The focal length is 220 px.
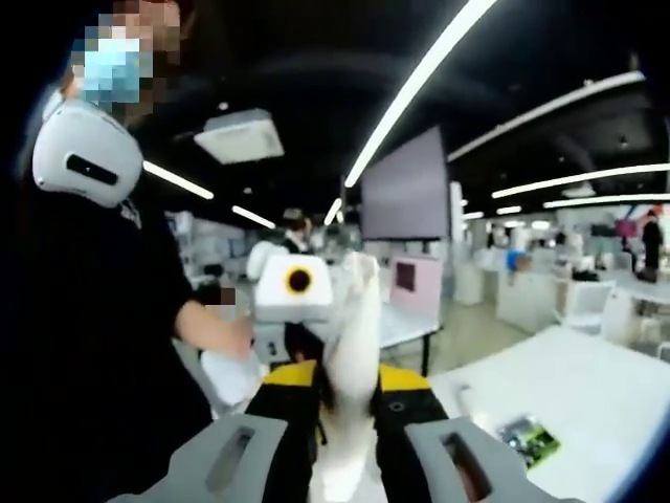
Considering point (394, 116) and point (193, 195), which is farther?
point (193, 195)

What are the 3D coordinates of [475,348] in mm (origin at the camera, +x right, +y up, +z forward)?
(1398, -934, 2027)

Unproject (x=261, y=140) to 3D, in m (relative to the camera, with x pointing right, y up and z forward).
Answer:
(-1.034, 1.452, 2.205)

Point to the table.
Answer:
[586,388]

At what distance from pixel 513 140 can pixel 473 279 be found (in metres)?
2.403

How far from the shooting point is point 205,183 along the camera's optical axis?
12.312 ft

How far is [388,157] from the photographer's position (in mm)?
834

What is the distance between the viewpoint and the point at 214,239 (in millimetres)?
4820

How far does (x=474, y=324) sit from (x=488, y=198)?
3743 millimetres

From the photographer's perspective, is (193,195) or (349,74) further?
(193,195)

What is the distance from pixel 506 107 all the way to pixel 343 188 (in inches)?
94.72

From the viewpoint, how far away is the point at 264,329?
0.603 ft

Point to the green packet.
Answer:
(529, 438)

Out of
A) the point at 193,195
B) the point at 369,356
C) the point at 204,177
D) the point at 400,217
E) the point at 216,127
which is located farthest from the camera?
the point at 193,195

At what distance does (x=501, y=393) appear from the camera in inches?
17.29

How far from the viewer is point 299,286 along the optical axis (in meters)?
0.200

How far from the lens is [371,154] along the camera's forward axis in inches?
118.11

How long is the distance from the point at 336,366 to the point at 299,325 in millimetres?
131

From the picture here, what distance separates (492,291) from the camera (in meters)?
3.224
